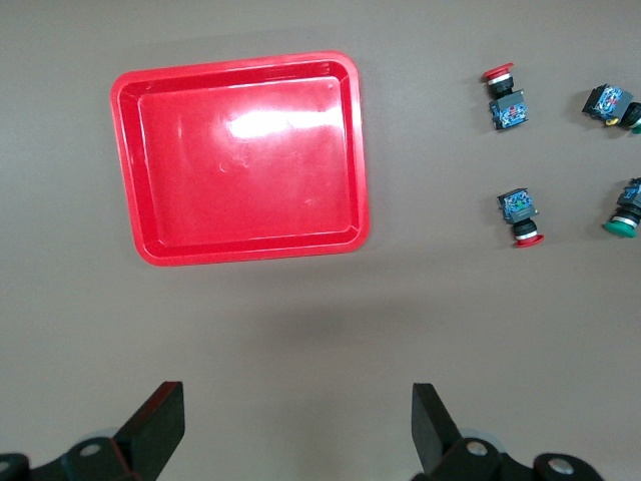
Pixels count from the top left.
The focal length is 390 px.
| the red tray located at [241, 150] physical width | 33 centimetres |
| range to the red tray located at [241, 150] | 54 centimetres |
